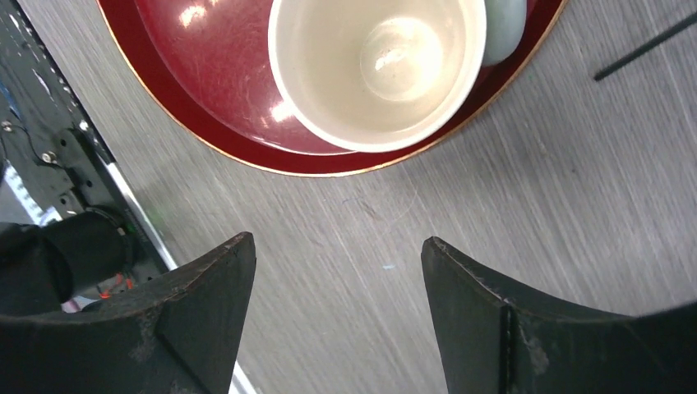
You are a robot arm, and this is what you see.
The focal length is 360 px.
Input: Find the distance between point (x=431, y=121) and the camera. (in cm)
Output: It's about 14 cm away.
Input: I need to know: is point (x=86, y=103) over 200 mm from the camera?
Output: Yep.
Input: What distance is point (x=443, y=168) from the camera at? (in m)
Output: Point (x=443, y=168) sits about 0.24 m away.
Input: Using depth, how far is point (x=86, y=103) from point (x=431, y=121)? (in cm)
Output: Just about 30 cm.
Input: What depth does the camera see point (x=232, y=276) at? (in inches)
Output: The camera is 5 in from point (x=232, y=276).
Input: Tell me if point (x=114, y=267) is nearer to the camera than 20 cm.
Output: Nope.
